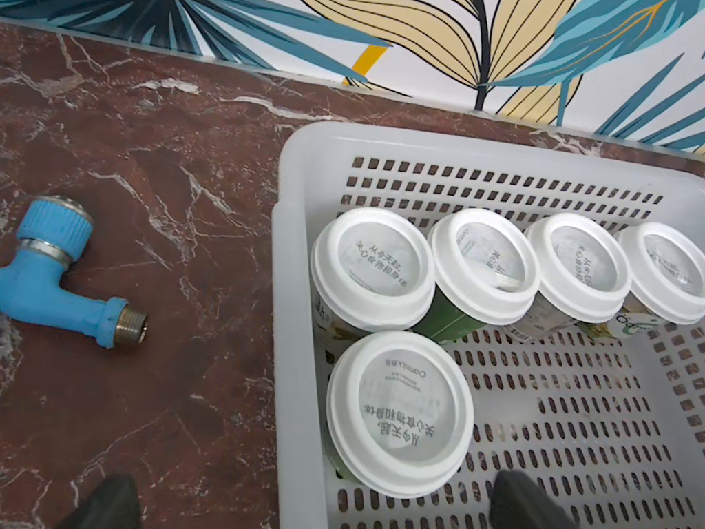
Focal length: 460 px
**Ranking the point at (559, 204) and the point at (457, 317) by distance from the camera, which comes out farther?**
The point at (559, 204).

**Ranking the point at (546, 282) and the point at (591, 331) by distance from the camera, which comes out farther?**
The point at (591, 331).

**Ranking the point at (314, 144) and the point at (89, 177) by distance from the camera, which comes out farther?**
The point at (89, 177).

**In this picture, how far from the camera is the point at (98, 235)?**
30.4 centimetres.

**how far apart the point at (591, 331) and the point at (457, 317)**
15.6 centimetres.

